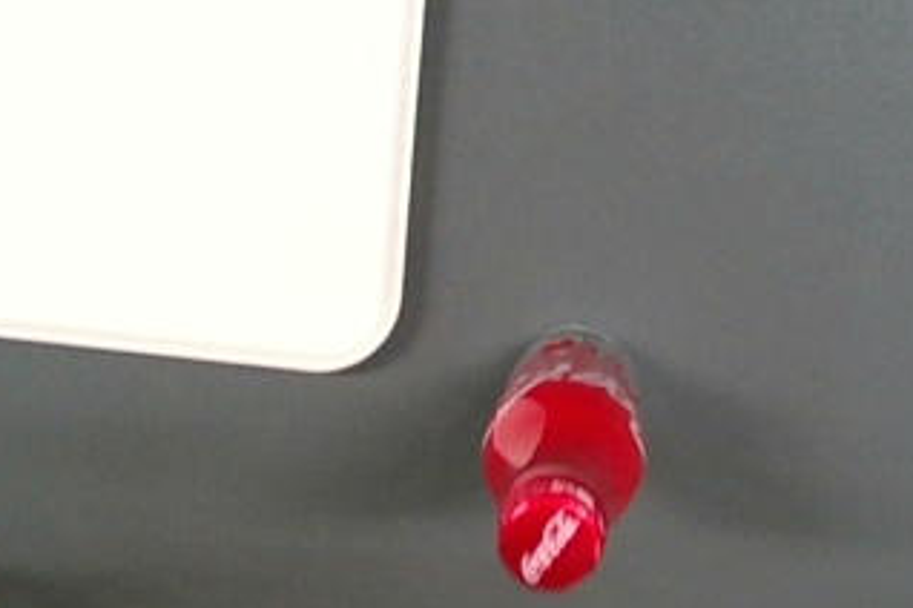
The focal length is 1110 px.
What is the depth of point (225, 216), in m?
0.446
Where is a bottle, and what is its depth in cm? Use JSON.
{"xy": [564, 443], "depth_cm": 31.8}
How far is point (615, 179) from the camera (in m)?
0.443
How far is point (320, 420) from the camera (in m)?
0.463
